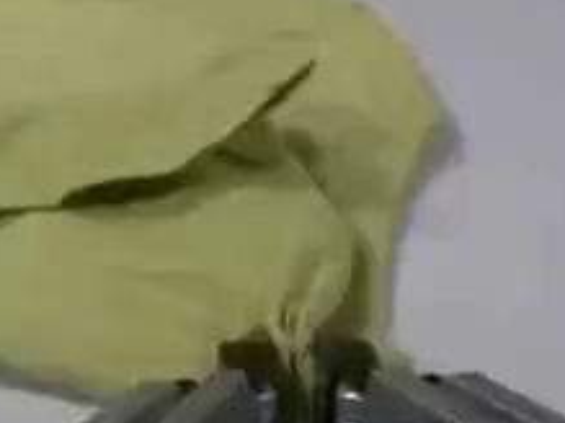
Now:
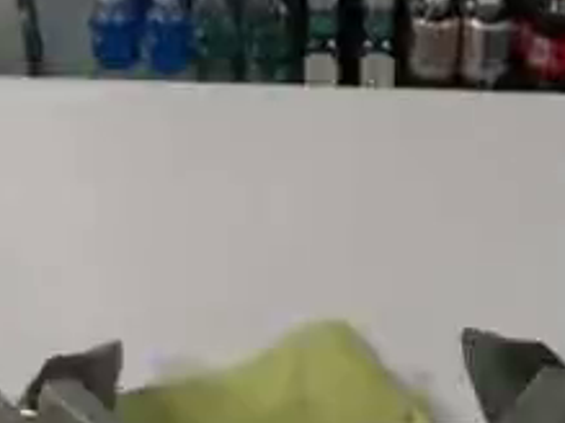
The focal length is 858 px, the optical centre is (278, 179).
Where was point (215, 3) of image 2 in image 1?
out of view
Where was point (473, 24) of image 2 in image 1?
out of view
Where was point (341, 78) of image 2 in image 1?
out of view
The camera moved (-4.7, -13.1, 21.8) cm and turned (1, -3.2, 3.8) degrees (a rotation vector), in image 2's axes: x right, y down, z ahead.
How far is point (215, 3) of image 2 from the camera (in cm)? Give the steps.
Same point in image 1: out of view, so can't triangulate
Estimated depth ≈ 111.9 cm
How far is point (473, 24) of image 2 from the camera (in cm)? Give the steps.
Same point in image 1: out of view, so can't triangulate
Estimated depth ≈ 107.4 cm
